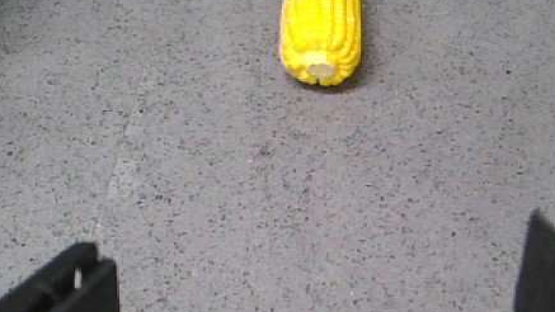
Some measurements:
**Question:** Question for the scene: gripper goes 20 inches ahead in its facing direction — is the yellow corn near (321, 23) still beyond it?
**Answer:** No.

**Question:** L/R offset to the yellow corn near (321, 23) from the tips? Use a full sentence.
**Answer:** Centering the tool tip on the yellow corn near (321, 23) calls for a sideways translation of 0.3 inches to the right.

